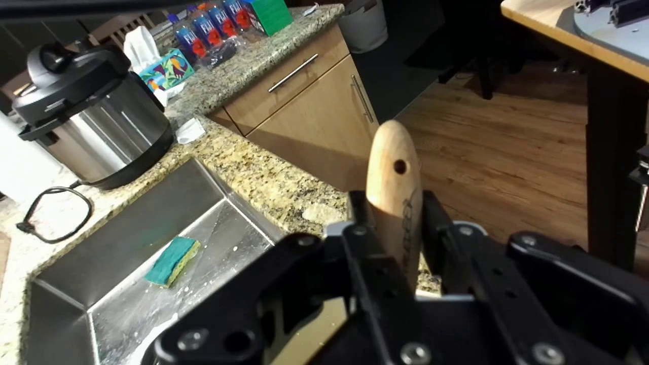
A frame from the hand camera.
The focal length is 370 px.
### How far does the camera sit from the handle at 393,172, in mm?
150 millimeters

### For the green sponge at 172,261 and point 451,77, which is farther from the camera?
Point 451,77

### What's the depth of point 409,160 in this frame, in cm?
15.2 centimeters

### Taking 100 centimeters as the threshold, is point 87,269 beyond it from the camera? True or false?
False

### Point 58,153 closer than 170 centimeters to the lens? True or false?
True

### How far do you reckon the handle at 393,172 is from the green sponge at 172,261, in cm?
75.1 centimeters

